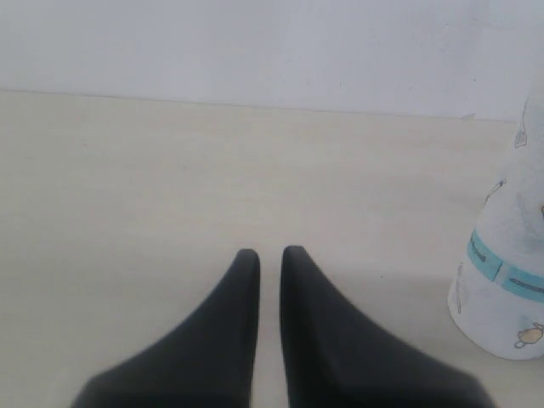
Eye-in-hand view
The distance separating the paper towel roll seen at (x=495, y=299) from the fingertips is 9.7 in.
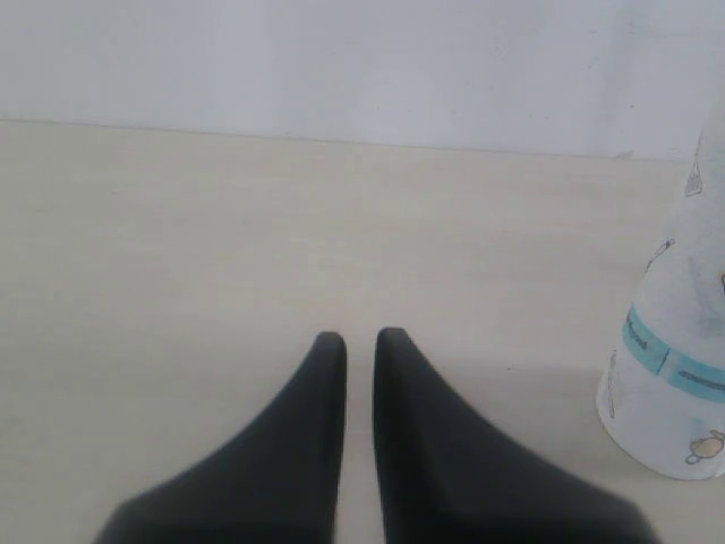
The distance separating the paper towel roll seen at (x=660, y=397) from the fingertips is 9.6 in.
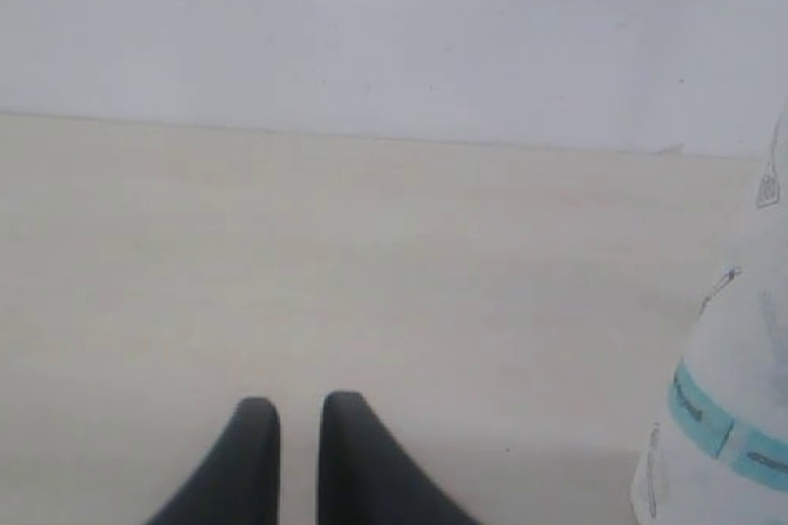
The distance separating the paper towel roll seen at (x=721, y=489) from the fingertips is 9.6 in.
